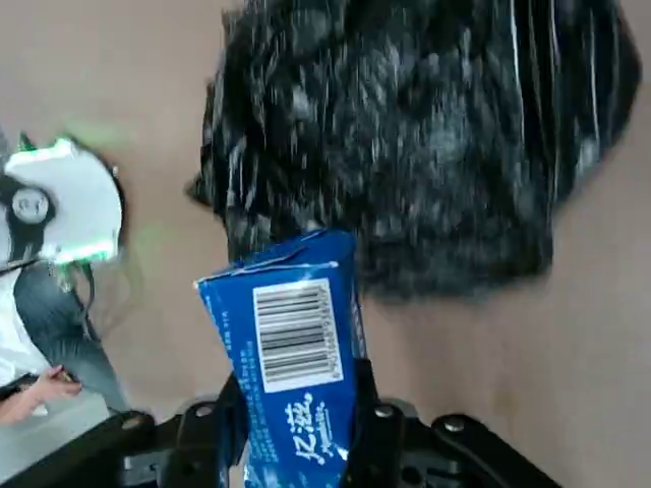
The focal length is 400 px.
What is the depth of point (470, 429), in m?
0.10
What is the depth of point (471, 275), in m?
0.34
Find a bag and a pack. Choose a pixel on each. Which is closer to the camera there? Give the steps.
Bag: pixel (408, 131), depth ≈ 34.1 cm
Pack: pixel (290, 357), depth ≈ 12.2 cm
Depths: 12.2 < 34.1
Closer: pack
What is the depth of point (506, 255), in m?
0.33
